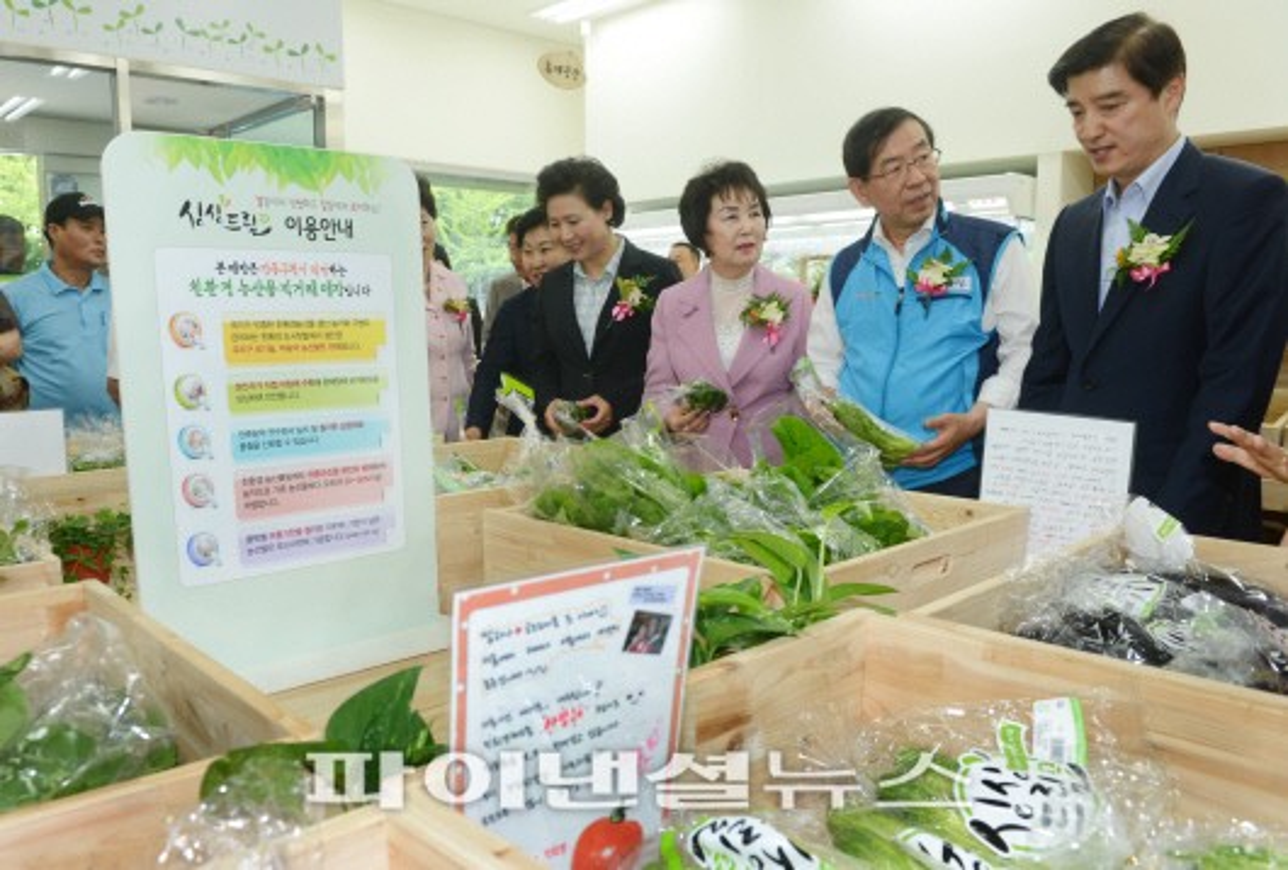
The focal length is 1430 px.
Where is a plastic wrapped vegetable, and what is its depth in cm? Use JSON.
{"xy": [851, 416], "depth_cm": 221.3}
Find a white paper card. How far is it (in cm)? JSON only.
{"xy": [1058, 472], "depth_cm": 183.7}
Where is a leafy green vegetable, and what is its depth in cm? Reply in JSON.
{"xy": [343, 735], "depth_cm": 114.2}
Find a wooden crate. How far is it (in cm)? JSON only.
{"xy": [897, 567], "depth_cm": 166.3}
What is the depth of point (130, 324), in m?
1.445
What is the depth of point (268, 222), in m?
1.530
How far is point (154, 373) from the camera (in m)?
1.466
